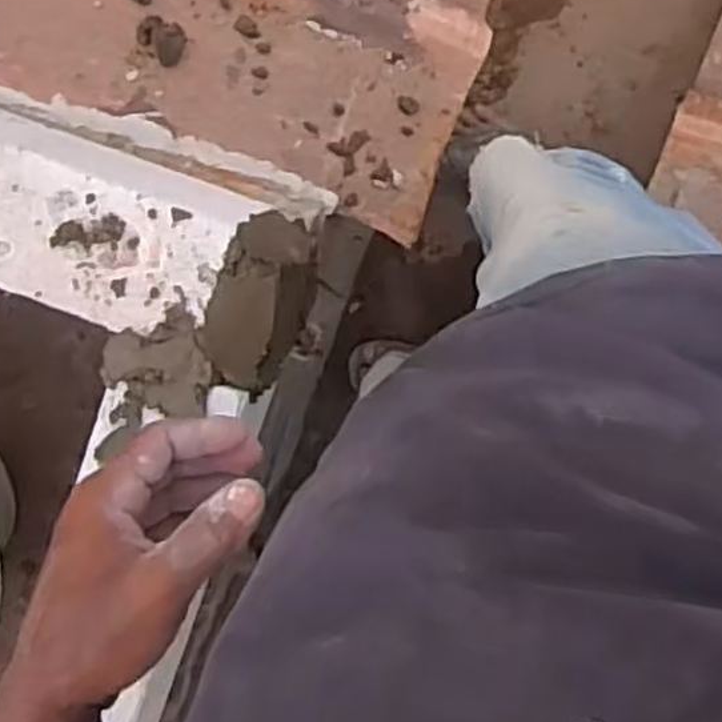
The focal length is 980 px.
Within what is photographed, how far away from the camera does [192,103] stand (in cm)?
100.4

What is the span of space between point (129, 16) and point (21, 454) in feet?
1.535

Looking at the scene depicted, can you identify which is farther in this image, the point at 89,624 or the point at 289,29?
the point at 289,29

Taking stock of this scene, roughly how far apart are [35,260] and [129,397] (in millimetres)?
116

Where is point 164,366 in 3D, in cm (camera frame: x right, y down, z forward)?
(-13.6, 0.3, 66.9)

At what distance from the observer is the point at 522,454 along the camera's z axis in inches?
14.92

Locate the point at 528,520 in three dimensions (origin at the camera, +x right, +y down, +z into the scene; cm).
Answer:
(5.5, 5.1, 34.3)

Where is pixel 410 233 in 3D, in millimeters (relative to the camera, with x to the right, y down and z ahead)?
(52, -138, 1048)

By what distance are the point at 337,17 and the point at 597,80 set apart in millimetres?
449

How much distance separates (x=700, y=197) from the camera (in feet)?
3.731

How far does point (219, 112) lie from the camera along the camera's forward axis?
1010 mm

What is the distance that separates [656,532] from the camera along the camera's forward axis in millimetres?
333

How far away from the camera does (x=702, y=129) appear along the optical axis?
1120 millimetres

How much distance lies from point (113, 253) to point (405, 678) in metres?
0.444

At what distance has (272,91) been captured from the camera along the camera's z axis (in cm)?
102.6

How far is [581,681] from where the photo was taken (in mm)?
254

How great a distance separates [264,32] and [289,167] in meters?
0.150

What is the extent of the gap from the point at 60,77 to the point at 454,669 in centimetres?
84.9

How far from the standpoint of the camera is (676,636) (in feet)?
0.839
